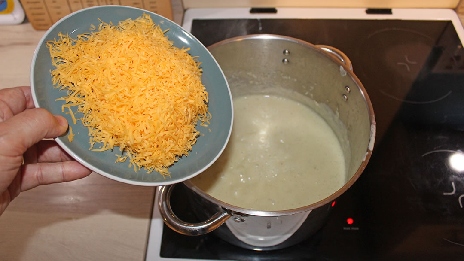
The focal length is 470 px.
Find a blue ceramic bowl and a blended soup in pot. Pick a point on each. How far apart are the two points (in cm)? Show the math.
Blue ceramic bowl: pixel (108, 157), depth ≈ 43.2 cm
Blended soup in pot: pixel (276, 157), depth ≈ 61.1 cm
Gap in the image plane ≈ 17.0 cm
Depth gap = 61.1 − 43.2 = 17.9 cm
Distance = √(gap in the image plane² + depth gap²) = √(17.0² + 17.9²) = 24.7 cm
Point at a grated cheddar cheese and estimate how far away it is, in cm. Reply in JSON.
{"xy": [132, 91], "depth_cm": 43.2}
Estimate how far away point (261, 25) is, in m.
0.70
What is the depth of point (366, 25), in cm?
69.6
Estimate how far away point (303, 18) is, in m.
0.71
